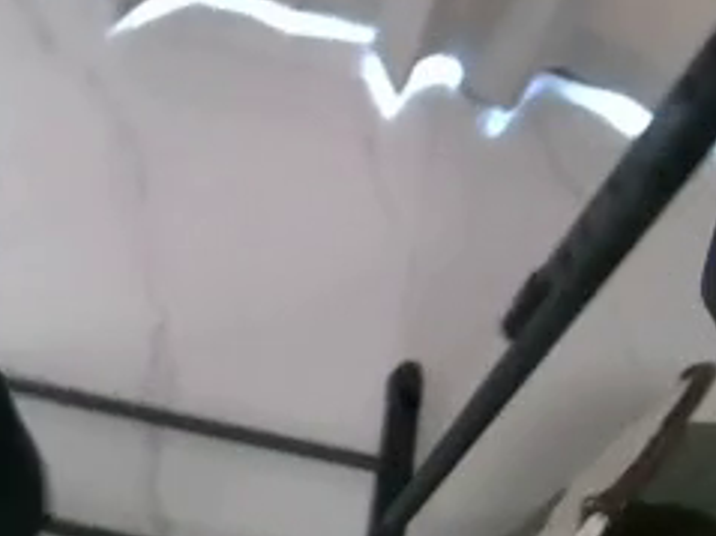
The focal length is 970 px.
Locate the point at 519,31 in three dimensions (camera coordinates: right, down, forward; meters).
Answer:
(0.215, -0.315, 1.314)

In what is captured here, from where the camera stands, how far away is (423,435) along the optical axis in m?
1.132

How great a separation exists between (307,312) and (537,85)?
1.739 ft

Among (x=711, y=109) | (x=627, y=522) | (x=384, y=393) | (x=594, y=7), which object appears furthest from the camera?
(x=594, y=7)

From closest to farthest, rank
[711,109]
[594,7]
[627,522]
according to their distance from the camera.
[711,109], [627,522], [594,7]

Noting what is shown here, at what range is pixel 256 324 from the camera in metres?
1.166

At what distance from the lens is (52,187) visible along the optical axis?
120.1cm

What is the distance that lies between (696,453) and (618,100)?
72.3 centimetres

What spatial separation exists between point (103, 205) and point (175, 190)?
0.094m

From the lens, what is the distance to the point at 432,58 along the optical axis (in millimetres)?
1418

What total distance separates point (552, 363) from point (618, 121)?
42.8cm

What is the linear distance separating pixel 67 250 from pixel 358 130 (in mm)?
437

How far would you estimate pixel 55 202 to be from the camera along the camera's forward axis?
1.191 meters

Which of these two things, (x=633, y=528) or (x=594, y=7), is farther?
(x=594, y=7)

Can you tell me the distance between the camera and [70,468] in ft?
3.364

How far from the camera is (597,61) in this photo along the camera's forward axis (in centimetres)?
144.0

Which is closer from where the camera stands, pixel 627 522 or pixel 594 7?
pixel 627 522

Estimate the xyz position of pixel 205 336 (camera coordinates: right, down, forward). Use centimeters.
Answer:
(-18.0, 8.2, 114.4)

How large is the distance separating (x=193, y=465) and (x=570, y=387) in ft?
1.560

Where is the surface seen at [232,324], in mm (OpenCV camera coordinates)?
(-150, 69, 1159)

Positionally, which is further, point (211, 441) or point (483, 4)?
point (483, 4)

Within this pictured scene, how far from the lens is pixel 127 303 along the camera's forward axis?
44.96 inches

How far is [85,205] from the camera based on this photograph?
119.8 centimetres
